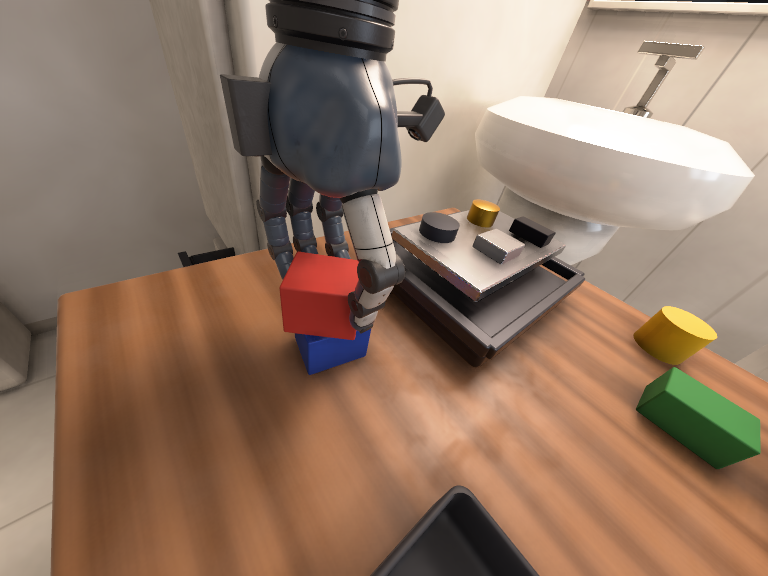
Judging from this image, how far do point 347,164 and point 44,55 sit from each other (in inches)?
47.46

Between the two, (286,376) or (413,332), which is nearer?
(286,376)

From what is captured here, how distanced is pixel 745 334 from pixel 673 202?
1104 millimetres

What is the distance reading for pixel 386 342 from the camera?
0.300m

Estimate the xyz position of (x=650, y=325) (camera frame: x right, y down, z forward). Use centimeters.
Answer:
(34.7, 4.9, 35.7)

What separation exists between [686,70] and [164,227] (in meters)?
2.065

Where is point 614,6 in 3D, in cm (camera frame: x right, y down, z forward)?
(88.8, -108.5, 105.6)

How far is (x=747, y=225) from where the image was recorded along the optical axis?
38.80 inches

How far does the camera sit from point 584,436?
254mm

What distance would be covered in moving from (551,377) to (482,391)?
0.296 feet

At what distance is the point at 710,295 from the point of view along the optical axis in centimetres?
110.7

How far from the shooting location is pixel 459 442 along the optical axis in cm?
23.1

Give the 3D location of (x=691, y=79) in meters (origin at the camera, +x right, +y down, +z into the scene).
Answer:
(1.102, -0.747, 0.982)

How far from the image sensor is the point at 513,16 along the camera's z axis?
0.743 metres

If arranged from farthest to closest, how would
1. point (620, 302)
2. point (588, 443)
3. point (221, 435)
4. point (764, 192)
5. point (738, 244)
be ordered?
point (738, 244), point (764, 192), point (620, 302), point (588, 443), point (221, 435)

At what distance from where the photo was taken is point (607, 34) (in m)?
1.106

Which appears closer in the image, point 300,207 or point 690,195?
point 300,207

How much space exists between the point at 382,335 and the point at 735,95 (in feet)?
4.953

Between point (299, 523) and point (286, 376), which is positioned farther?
point (286, 376)

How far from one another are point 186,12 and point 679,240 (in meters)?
1.723

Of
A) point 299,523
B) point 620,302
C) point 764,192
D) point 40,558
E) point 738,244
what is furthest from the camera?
point 738,244

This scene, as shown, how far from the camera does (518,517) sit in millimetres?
198

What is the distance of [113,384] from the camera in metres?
0.221
